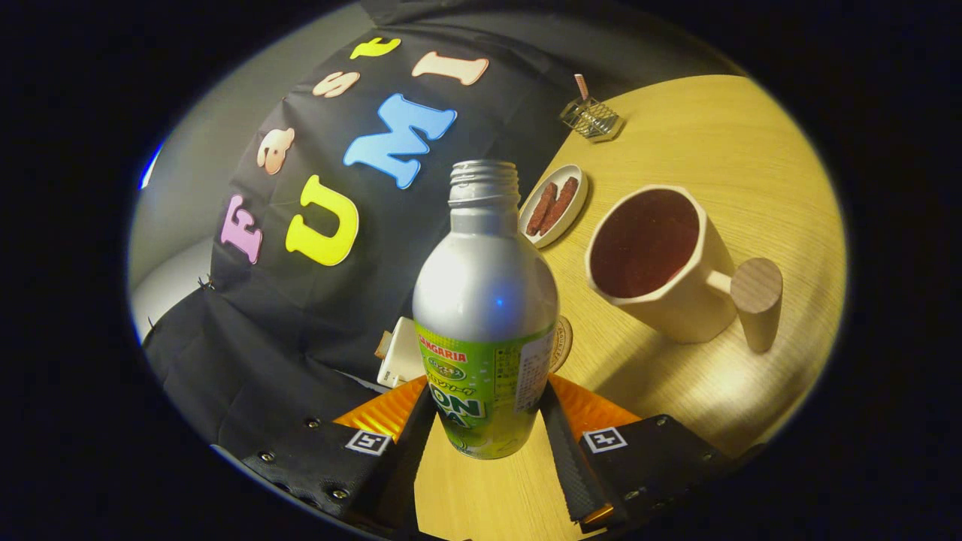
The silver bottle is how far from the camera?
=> 3.2 inches
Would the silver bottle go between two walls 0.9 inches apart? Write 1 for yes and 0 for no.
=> 0
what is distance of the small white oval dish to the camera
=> 17.0 inches
